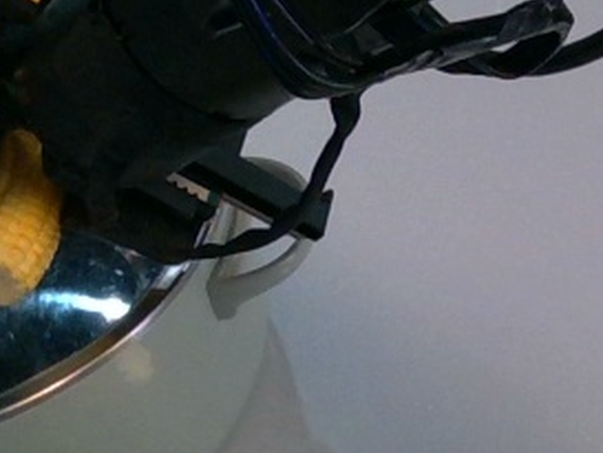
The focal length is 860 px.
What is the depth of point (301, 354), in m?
0.469
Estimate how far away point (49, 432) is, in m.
0.295
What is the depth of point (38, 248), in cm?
29.2
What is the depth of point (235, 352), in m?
0.438
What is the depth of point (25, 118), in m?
0.240
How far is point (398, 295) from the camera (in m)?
0.493
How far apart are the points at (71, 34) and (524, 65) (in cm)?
11.0
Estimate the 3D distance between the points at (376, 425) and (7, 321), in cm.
19.8
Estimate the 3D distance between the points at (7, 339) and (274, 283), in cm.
15.6
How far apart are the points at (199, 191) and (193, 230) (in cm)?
1.4
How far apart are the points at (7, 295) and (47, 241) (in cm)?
2.2
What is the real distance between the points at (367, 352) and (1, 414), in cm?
23.6
